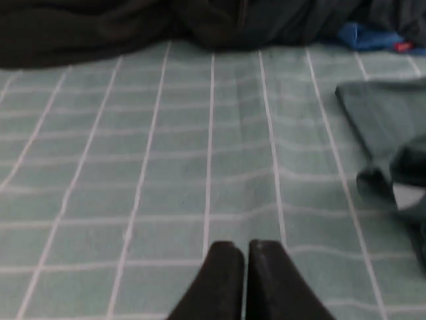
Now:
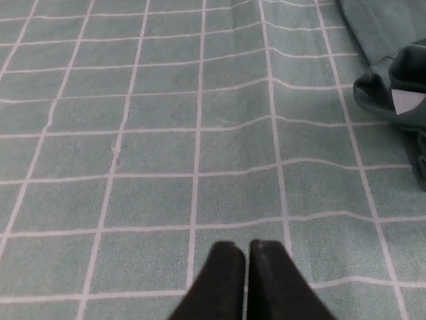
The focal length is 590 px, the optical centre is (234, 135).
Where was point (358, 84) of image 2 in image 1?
[361, 177]
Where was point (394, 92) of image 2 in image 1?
[395, 187]
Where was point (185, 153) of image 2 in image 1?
[194, 240]
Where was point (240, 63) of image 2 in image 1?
[247, 155]
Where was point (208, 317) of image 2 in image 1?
on the gripper
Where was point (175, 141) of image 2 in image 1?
[185, 229]
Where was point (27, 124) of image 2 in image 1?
[41, 212]
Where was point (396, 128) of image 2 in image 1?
[399, 218]
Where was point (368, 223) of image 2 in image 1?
[374, 311]
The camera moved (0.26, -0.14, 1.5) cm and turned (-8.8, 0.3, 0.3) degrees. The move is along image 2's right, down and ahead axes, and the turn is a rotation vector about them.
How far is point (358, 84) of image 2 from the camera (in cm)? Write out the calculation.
In image 1: (361, 177)
Lens distortion: small
With the camera's turn undone = (361, 177) rotated by (8.8, -0.3, -0.3) degrees = (358, 86)
Disparity in y = 86 − 84 = 2 px, too small to triangulate
Depth by eye ≈ 33.1 cm
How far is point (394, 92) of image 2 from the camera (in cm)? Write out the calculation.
In image 1: (395, 187)
Lens distortion: small
With the camera's turn undone = (395, 187) rotated by (8.8, -0.3, -0.3) degrees = (391, 95)
Disparity in x = 391 − 394 = -3 px, too small to triangulate
Depth by eye ≈ 29.3 cm
